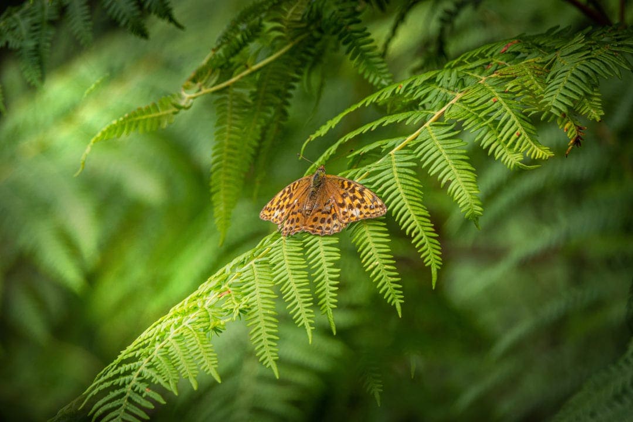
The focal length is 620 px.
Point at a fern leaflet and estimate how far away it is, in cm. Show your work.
Pixel: (409, 206)
Opposite edges: (387, 157), (436, 279)
Apparent size = sqrt((436 - 387)^2 + (279 - 157)^2) = 131 px
True size ≈ 6.8 cm
Depth = focal length * true size / apparent size = 620 * 6.8 / 131 = 32.2 cm
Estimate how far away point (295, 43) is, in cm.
41.4
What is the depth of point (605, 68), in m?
0.310
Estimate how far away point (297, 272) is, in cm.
32.2
